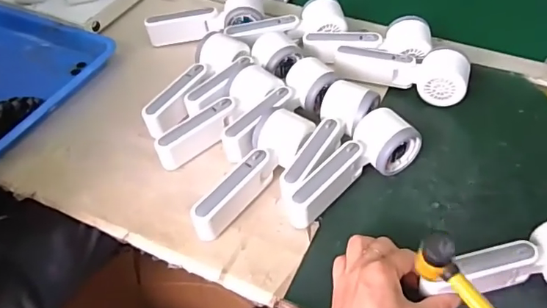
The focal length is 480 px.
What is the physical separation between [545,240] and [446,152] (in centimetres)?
15.1

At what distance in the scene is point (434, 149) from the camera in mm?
553

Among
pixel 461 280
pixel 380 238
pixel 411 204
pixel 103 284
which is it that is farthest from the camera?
pixel 103 284

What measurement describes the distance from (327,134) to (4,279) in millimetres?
433

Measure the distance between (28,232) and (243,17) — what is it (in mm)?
416

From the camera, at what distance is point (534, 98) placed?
60.2 centimetres

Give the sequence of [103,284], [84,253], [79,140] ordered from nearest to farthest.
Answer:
[79,140], [84,253], [103,284]

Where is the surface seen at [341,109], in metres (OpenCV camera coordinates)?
(0.077, -0.051, 0.543)

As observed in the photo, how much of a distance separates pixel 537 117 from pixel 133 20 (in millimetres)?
593

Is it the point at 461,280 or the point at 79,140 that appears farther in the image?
the point at 79,140

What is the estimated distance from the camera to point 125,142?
0.596m

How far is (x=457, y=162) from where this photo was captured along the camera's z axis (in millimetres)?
537

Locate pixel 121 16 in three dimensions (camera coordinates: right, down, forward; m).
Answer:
(-0.234, -0.213, 0.752)

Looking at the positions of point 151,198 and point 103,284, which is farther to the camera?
point 103,284

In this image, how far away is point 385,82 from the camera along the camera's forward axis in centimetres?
61.5

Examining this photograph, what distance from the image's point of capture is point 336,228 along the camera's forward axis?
1.618 ft

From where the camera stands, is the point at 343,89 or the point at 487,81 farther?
the point at 487,81

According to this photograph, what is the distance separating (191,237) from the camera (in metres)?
0.497

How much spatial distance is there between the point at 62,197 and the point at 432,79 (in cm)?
44.7

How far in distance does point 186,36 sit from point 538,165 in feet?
1.602

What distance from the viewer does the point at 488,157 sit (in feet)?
1.756

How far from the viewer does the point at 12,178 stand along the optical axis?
1.826 ft

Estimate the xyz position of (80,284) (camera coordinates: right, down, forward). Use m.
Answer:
(-0.281, 0.190, 0.726)
